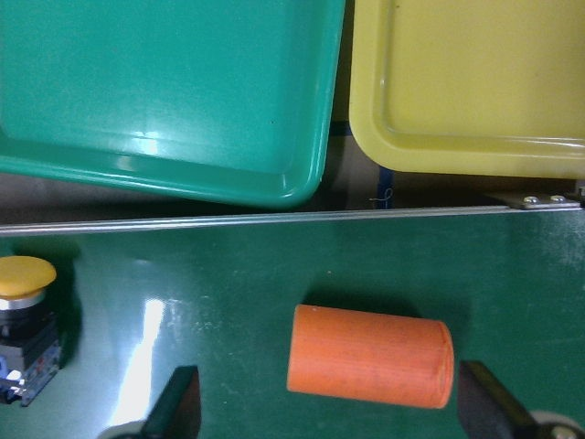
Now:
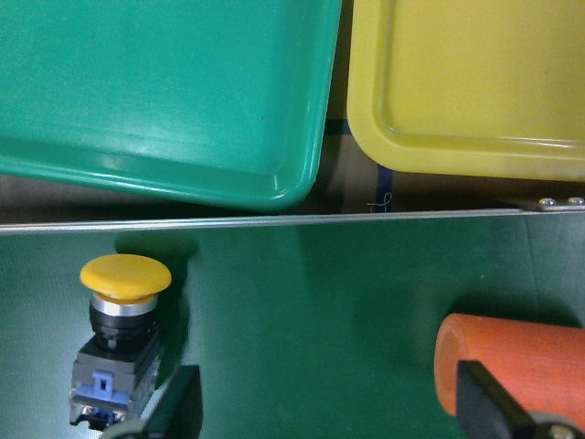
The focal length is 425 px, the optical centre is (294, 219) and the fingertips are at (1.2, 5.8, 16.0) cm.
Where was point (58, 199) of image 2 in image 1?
[88, 198]
